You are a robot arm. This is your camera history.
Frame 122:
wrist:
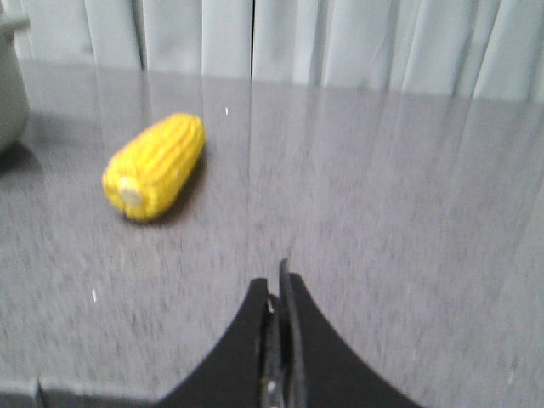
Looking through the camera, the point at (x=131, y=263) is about 269 millimeters away.
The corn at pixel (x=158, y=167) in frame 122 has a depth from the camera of 302 millimeters.
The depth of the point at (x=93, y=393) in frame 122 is 187 millimeters.
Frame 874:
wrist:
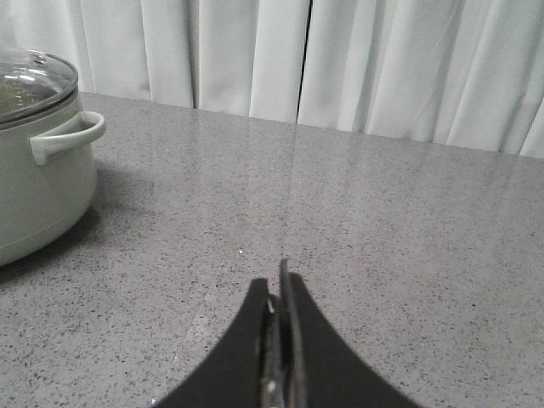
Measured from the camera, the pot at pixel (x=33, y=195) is 352 millimeters away.
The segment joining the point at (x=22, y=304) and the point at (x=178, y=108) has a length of 519 millimeters.
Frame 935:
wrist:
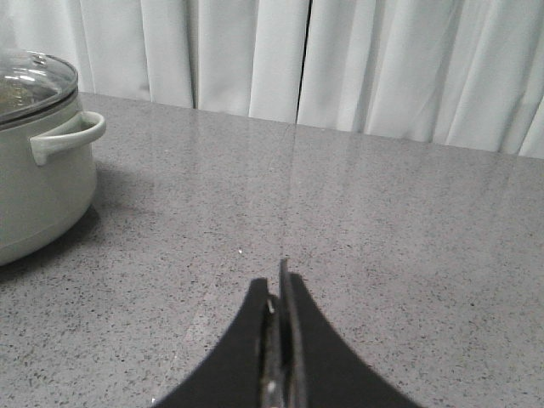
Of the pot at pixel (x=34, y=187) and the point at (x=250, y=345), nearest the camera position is the point at (x=250, y=345).
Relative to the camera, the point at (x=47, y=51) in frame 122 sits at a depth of 766 millimeters.
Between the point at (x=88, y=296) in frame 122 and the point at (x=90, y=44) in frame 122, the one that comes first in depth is the point at (x=88, y=296) in frame 122.
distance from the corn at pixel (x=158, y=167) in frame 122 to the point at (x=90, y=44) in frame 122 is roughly 567 millimeters
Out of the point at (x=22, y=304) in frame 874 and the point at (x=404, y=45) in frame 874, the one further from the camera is the point at (x=404, y=45) in frame 874.
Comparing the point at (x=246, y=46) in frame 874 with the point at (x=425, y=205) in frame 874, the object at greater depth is the point at (x=246, y=46) in frame 874.
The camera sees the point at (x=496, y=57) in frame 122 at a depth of 696 millimeters.
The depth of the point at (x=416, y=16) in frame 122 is 685 millimeters.
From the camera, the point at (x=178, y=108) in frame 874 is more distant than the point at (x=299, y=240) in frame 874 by 345 millimeters.
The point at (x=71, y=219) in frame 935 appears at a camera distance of 405 millimeters.
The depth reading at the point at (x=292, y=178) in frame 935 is 583 millimeters.
